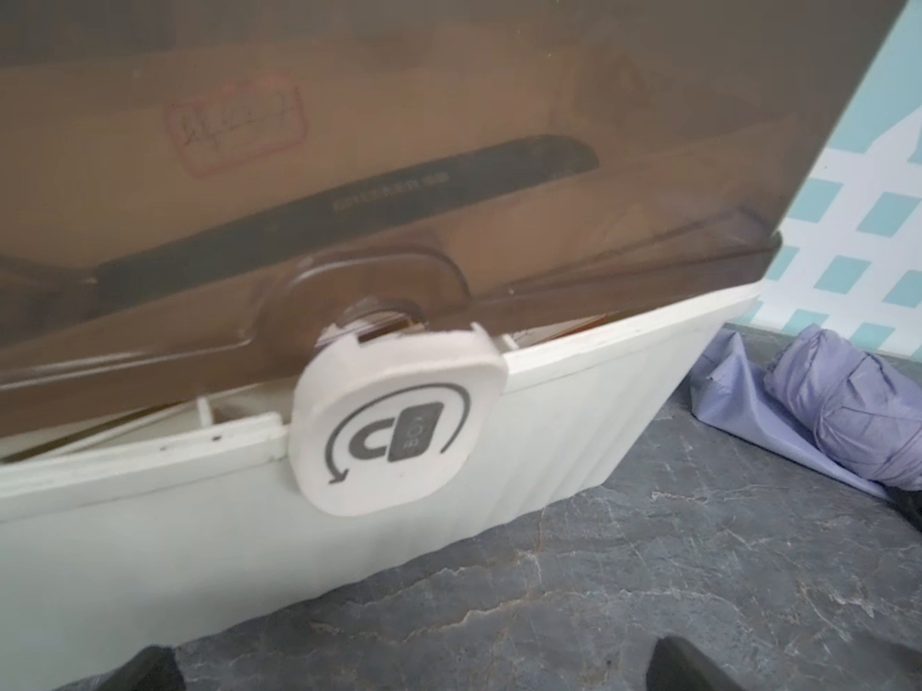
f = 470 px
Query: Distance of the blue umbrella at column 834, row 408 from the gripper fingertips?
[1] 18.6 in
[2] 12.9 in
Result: 2
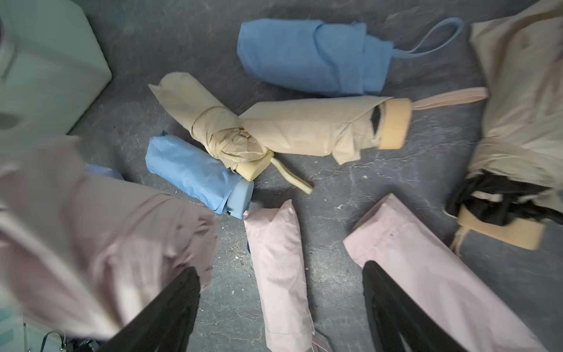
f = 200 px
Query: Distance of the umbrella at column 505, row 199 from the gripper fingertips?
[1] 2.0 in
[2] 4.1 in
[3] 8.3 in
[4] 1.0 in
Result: 3
